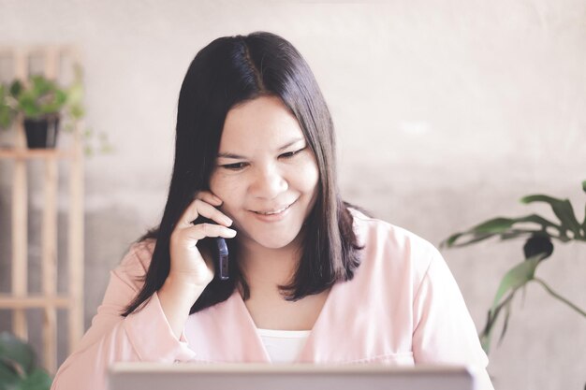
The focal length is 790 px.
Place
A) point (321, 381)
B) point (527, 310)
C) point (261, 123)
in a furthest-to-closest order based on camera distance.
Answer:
point (527, 310)
point (261, 123)
point (321, 381)

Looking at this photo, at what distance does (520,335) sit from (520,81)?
3.13 feet

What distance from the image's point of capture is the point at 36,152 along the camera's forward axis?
2.96 m

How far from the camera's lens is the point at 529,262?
1.51 m

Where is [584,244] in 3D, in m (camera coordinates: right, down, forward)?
(1.09, 0.18, 2.93)

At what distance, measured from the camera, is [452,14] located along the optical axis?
9.53 ft

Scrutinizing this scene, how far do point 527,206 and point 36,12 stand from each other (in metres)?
2.03

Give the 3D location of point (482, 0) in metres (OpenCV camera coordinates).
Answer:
(0.70, -0.72, 2.89)

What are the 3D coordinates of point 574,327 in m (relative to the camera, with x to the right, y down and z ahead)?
(1.06, 0.50, 2.95)

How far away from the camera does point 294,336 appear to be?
160 cm

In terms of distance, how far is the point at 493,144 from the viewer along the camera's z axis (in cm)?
292

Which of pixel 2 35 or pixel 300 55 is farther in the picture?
pixel 2 35

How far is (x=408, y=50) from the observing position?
292 centimetres

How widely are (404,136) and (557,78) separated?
592mm

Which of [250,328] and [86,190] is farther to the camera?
[86,190]

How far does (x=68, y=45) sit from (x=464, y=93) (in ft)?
4.99

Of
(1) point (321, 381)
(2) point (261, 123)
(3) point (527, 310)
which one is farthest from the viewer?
(3) point (527, 310)

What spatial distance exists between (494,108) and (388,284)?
1477 mm

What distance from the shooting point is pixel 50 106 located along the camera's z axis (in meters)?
2.93

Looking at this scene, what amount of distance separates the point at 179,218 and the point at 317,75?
1442 mm

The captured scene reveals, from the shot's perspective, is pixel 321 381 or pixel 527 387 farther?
pixel 527 387

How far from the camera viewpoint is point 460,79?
9.53ft

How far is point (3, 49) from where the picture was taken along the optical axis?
10.1 ft
